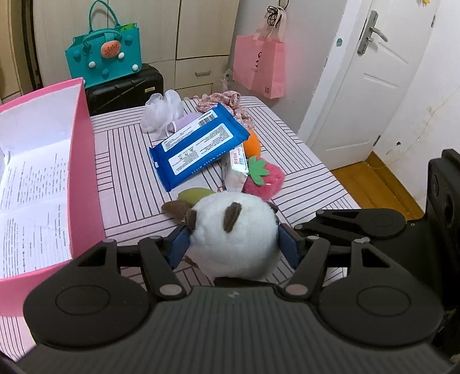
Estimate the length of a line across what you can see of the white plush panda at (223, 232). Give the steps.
Actual span ≈ 6.1 cm
Edge pixels: (216, 193), (231, 277)
Apparent span = √((231 - 216)² + (277 - 193)²) = 85 px
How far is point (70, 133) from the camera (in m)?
0.281
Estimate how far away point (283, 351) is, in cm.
3.5
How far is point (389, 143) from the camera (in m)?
1.307
